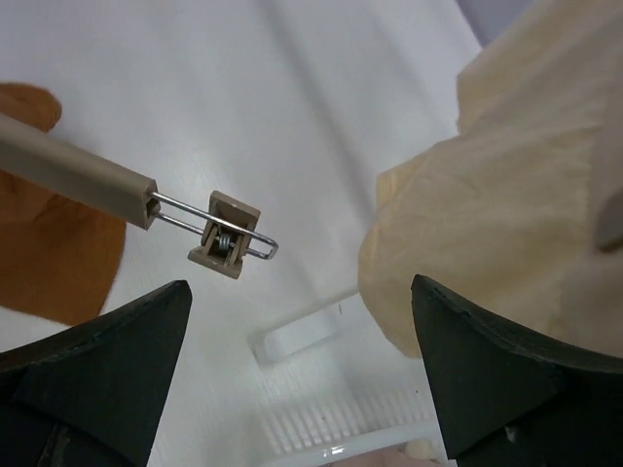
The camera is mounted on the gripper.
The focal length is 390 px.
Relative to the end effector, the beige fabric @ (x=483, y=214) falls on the right.
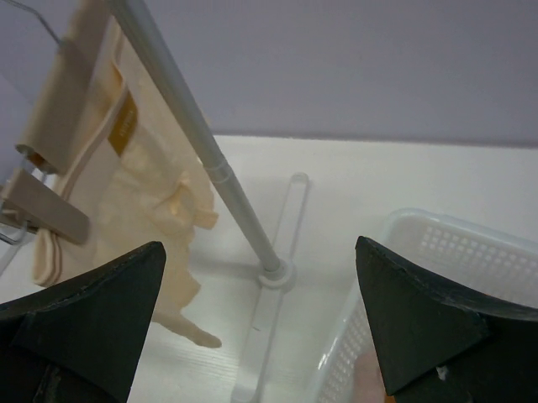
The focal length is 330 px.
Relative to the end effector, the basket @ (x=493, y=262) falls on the right.
